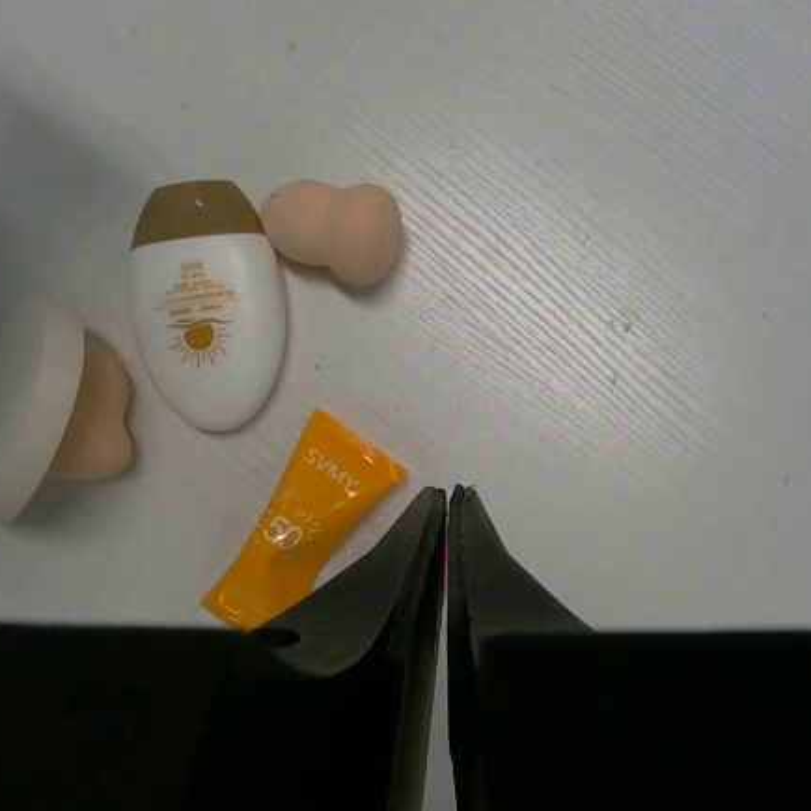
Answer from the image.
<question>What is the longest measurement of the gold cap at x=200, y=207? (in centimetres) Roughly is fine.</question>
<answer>4 centimetres</answer>
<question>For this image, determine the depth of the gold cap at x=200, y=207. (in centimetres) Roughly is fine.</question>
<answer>29 centimetres</answer>
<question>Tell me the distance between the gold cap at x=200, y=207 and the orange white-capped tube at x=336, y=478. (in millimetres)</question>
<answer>120 millimetres</answer>
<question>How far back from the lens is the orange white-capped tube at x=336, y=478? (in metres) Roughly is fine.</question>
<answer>0.29 metres</answer>
